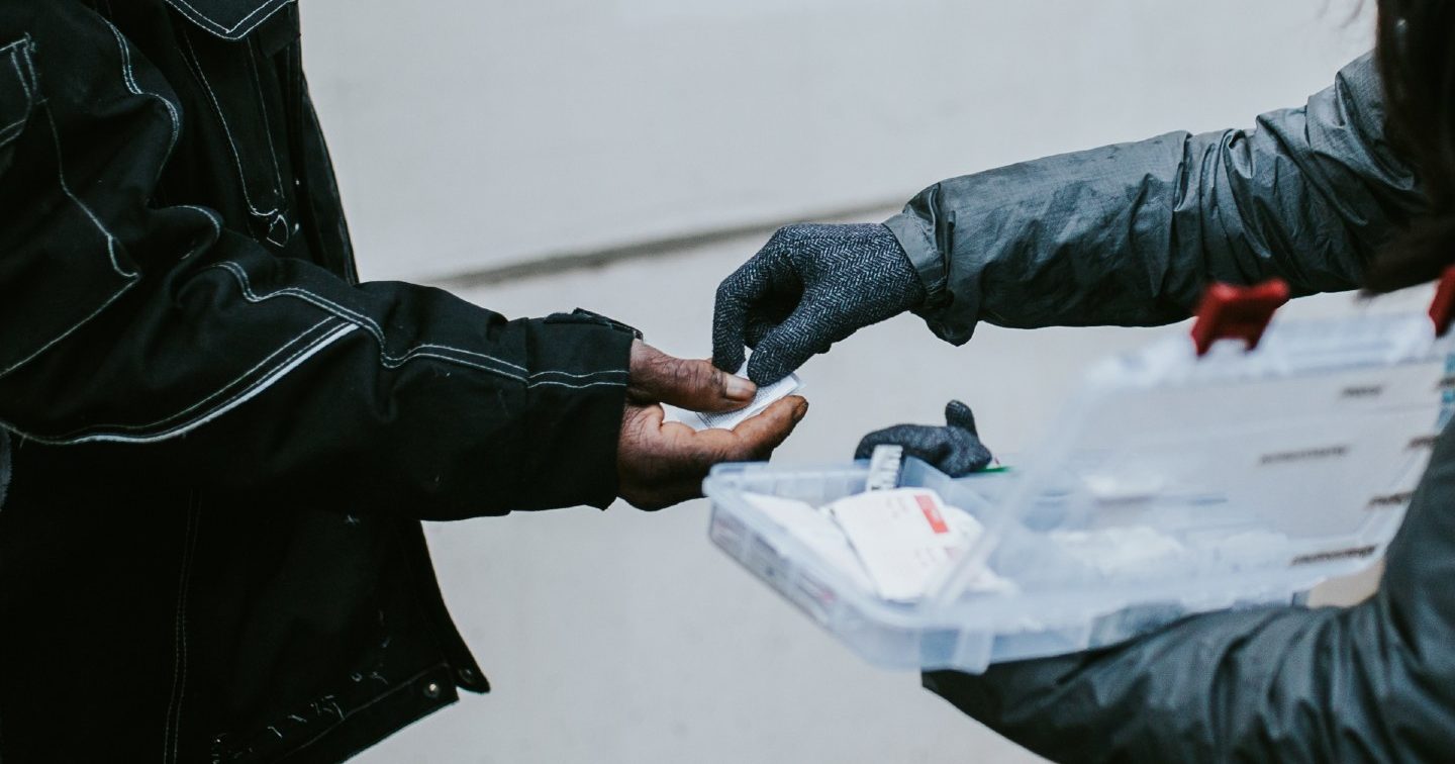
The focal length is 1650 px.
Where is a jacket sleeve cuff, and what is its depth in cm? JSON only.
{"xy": [572, 410], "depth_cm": 86.5}
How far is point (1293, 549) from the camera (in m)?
0.783
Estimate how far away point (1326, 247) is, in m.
0.987
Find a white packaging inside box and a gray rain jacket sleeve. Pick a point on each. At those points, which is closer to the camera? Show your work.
White packaging inside box: at (885, 538), depth ≈ 76.9 cm
Gray rain jacket sleeve: at (1164, 217), depth ≈ 101.3 cm
Comparison: 76.9 < 101.3
Answer: white packaging inside box
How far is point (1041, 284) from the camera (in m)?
1.034
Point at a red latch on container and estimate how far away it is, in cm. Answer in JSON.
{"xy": [1237, 313], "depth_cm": 66.0}
